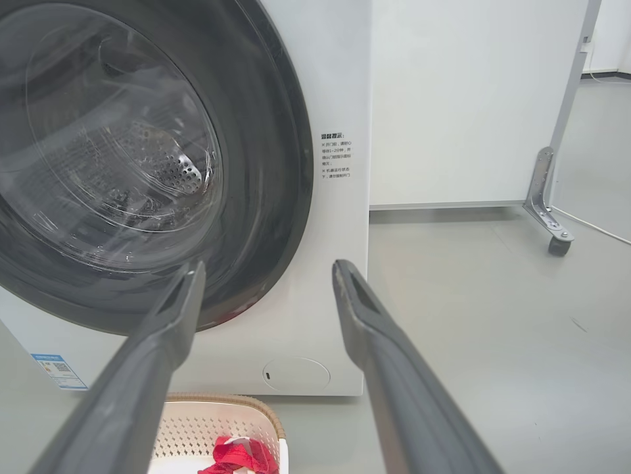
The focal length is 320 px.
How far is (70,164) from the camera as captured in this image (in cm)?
40.2

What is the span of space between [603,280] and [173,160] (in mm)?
1030

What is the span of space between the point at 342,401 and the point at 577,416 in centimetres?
40.3

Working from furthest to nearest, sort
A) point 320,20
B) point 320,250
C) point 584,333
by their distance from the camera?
point 584,333 > point 320,250 > point 320,20

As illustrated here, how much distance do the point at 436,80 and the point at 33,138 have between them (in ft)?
3.024

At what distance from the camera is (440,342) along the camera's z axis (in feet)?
2.393

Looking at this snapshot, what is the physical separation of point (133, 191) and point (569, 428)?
2.585 ft

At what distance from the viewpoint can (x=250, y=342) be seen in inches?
19.64

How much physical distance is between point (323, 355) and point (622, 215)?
1.153 m

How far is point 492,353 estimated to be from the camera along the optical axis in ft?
2.274

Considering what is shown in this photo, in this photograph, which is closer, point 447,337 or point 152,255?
point 152,255

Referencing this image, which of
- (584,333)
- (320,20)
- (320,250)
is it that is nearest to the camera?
(320,20)

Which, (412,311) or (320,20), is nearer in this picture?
(320,20)

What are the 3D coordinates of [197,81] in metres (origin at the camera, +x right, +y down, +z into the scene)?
(-0.119, -0.156, 0.324)

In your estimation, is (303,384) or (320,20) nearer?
(320,20)

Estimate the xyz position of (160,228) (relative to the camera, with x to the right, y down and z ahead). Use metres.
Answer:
(-0.219, -0.014, 0.438)

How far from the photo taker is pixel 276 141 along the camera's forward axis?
33.4 centimetres

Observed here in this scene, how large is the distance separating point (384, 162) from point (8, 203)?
945 mm

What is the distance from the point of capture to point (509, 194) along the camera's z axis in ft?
3.458

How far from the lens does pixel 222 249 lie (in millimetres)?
408

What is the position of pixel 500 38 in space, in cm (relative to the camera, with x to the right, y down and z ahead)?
(45.2, -48.6, 86.0)

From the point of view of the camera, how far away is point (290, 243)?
0.386 metres

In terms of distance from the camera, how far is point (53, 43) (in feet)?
1.065
